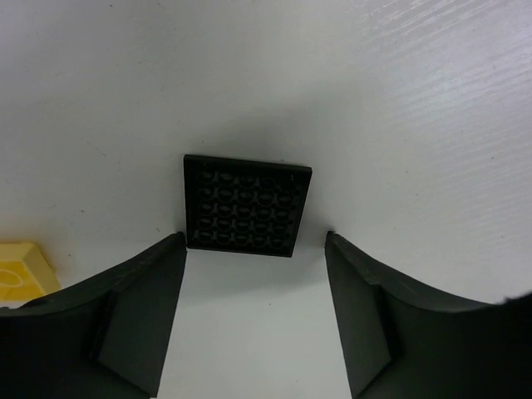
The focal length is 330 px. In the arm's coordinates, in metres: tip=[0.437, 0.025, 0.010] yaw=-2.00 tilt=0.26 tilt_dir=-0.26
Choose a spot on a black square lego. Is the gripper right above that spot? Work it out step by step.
Black square lego: at (244, 204)
Where the gripper would land: (254, 240)
Offset right in the picture ≈ -0.003 m
Offset up in the picture ≈ 0.023 m
Picture right, in the arm's axes = (cos(yaw), sin(yaw)) = (cos(-2.00), sin(-2.00)) = (-0.416, -0.909)
Picture up, in the arm's axes = (-sin(yaw), cos(yaw)) = (0.909, -0.416)
Move = offset right * picture right + offset up * picture up = -0.003 * (-0.416, -0.909) + 0.023 * (0.909, -0.416) = (0.022, -0.007) m
Target = tip + move = (0.437, 0.025) + (0.022, -0.007) = (0.459, 0.018) m
Length of the move = sqrt(0.022^2 + (-0.007)^2) = 0.023 m
Lined up (within 0.02 m)? 0.023 >= 0.02, so no
